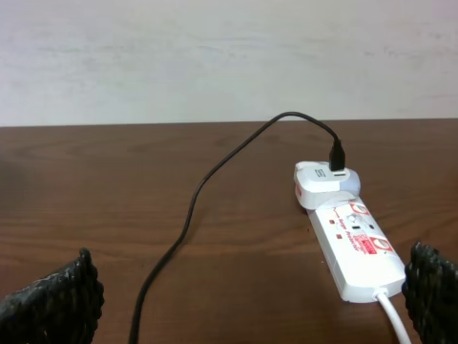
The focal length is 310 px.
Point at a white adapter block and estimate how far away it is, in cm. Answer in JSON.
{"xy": [364, 262], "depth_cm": 27.5}
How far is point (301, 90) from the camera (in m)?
0.59
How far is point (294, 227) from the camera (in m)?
0.35
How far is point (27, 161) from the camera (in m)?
0.48
